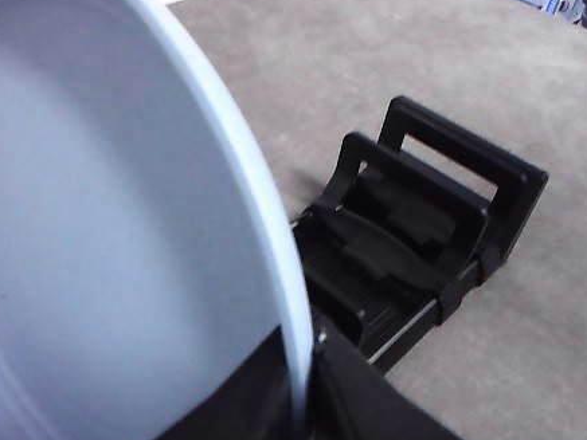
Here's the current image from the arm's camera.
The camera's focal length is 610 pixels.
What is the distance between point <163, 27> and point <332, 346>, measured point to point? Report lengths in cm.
6.5
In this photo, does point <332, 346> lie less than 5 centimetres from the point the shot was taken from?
No
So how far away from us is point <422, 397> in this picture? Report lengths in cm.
34.0
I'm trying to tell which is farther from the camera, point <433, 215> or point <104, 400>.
point <433, 215>
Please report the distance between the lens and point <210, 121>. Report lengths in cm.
10.2
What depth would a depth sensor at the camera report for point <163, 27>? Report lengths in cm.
10.3
